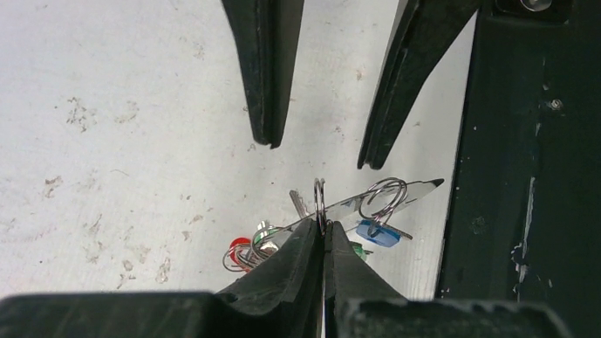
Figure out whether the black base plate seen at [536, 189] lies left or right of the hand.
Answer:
In the photo, the black base plate seen at [536, 189] is found to the right of the gripper.
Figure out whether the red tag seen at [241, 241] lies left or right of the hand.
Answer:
In the photo, the red tag seen at [241, 241] is found to the left of the gripper.
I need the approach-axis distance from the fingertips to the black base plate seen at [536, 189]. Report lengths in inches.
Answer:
For the fingertips to be even with the black base plate seen at [536, 189], the arm must advance 4.8 inches.
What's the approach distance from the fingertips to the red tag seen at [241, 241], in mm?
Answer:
To be level with the red tag seen at [241, 241], the gripper must still advance 84 millimetres.
